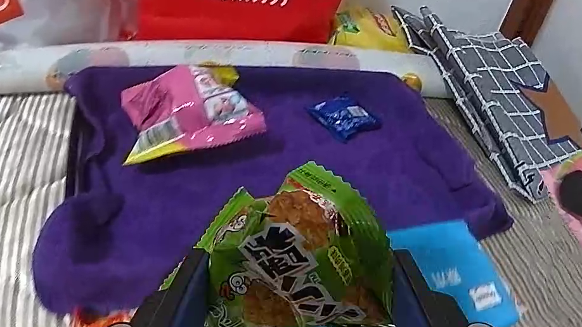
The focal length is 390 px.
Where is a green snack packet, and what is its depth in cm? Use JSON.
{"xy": [300, 256], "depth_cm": 9.8}
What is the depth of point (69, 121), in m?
0.304
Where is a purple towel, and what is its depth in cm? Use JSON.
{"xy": [123, 225], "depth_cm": 24.2}
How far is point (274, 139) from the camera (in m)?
0.349
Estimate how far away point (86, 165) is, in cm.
25.4
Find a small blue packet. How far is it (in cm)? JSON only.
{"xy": [342, 114], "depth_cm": 37.4}
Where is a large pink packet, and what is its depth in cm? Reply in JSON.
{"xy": [191, 108], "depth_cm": 26.4}
